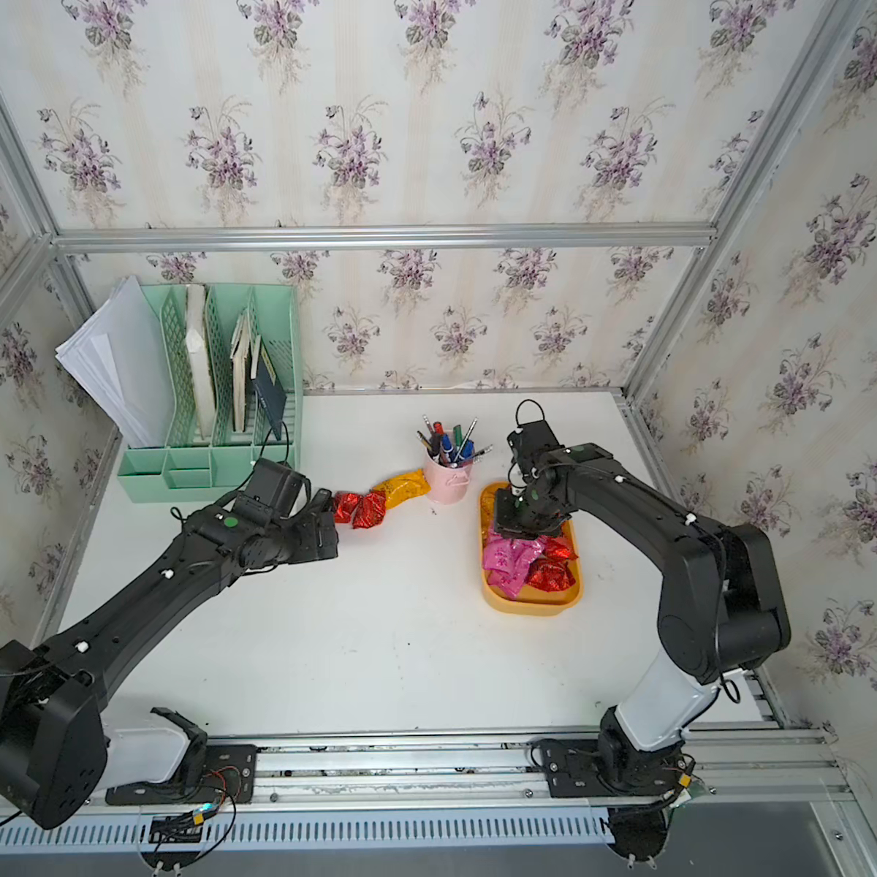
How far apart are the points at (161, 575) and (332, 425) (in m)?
0.69
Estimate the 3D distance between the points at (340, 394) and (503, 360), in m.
0.39
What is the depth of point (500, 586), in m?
0.92
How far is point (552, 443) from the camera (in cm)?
76.2
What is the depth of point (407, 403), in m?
1.29
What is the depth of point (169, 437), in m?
1.04
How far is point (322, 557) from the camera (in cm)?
74.6
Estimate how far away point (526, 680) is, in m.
0.84
